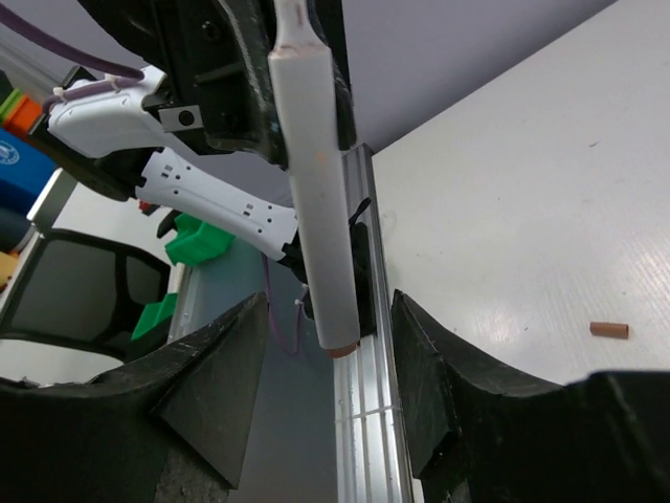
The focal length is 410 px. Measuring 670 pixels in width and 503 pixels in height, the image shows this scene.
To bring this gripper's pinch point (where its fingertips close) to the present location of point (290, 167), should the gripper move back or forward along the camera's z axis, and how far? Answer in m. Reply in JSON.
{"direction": "back", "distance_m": 0.049}

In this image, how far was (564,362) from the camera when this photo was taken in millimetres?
405

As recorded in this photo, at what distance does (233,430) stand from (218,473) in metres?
0.013

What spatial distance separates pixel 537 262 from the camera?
473 millimetres

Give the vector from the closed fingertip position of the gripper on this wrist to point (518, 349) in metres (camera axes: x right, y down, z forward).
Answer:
(0.194, 0.089, 0.292)

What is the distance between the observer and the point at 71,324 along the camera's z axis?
4.229 feet

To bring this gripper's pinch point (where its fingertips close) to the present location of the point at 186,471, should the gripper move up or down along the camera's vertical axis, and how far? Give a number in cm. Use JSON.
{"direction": "down", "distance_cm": 2.2}

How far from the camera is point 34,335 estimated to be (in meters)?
1.200

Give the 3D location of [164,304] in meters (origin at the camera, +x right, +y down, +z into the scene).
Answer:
(-0.578, 0.178, 1.331)

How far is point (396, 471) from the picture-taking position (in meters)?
0.462

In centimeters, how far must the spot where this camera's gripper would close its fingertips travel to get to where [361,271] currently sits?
47.3

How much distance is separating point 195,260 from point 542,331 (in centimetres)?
80.6

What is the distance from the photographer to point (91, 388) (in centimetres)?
6.5

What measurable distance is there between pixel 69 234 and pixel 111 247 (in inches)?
5.67

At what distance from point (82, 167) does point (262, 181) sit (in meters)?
0.470

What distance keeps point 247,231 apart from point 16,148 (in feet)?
8.149

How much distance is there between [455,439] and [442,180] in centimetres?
60.4

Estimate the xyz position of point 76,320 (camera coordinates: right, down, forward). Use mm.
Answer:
(-854, 227, 1309)

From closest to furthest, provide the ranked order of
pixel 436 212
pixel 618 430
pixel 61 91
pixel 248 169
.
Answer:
1. pixel 618 430
2. pixel 61 91
3. pixel 436 212
4. pixel 248 169

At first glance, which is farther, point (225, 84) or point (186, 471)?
point (225, 84)

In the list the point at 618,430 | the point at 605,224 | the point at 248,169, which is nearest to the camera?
the point at 618,430

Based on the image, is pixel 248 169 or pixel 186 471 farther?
pixel 248 169

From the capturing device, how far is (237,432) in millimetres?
108

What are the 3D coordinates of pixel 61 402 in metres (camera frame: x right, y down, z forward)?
(-0.031, 0.017, 0.044)

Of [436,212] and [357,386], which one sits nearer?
[357,386]

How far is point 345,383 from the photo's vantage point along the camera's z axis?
0.565m

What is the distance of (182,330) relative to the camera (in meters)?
0.931
